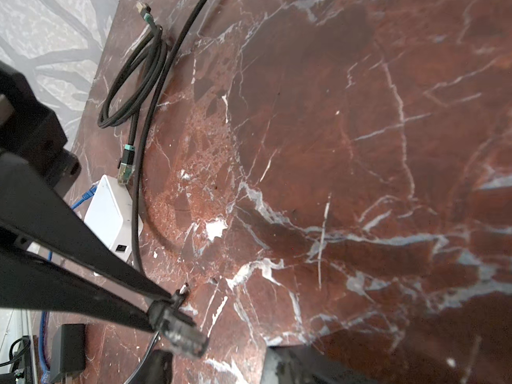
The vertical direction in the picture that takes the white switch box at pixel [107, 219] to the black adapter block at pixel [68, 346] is down.
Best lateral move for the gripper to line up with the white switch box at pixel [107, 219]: left.
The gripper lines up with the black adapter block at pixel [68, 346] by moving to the left.
